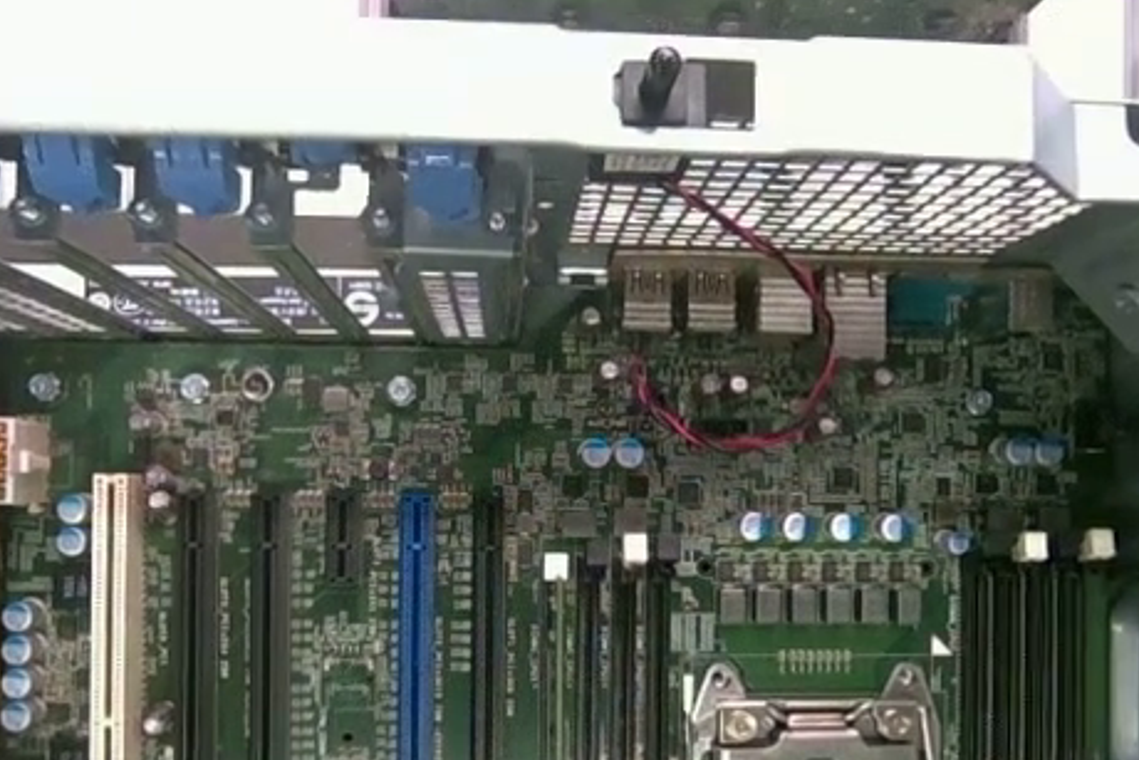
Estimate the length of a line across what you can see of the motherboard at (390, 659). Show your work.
Real size ~ 27.5 cm
Edges: (11, 702), (961, 595)
Apparent size = sqrt((961 - 11)**2 + (702 - 595)**2) = 956 px
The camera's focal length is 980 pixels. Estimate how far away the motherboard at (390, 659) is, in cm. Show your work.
Depth = focal length * real size / apparent size = 980 * 27.5 / 956 = 28.2 cm
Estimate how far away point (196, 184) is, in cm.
16.2
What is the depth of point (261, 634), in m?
0.271
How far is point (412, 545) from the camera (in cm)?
27.4
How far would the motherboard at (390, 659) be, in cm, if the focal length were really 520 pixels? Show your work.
Depth = focal length * real size / apparent size = 520 * 27.5 / 956 = 15.0 cm
